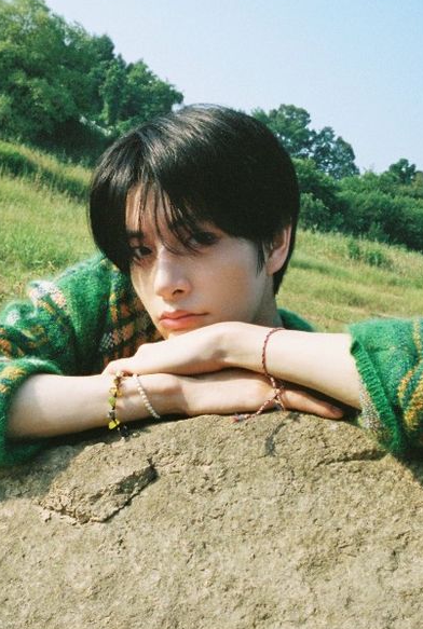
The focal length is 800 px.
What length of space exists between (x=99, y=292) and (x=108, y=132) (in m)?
33.3

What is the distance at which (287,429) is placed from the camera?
1.68 m

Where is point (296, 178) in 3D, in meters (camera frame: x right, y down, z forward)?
(0.22, -0.36, 2.11)

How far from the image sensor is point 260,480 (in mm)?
1617

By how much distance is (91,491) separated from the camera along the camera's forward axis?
168 centimetres

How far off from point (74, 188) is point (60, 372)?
1487 centimetres

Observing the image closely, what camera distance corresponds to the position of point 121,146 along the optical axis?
1.94 meters

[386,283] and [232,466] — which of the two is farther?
[386,283]

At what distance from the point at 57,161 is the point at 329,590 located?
18.4 metres

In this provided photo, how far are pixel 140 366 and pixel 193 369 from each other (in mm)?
117

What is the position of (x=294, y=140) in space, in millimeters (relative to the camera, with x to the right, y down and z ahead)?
(5873, -12352, 57381)

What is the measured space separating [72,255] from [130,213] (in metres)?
6.58

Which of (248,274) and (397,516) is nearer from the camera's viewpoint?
(397,516)

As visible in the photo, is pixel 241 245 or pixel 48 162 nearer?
pixel 241 245

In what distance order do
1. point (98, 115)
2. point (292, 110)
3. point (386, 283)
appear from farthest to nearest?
point (292, 110) → point (98, 115) → point (386, 283)

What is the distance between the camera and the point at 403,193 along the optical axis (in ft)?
139

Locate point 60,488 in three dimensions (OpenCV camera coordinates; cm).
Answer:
(-32, 37, 170)

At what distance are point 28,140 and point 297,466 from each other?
2704cm

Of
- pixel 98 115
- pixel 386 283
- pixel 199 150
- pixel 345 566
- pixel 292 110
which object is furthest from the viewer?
pixel 292 110

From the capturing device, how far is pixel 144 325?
218cm

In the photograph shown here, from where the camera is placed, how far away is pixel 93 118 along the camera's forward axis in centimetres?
3256

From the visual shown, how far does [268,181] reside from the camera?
6.39 ft

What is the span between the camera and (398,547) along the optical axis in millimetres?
1484
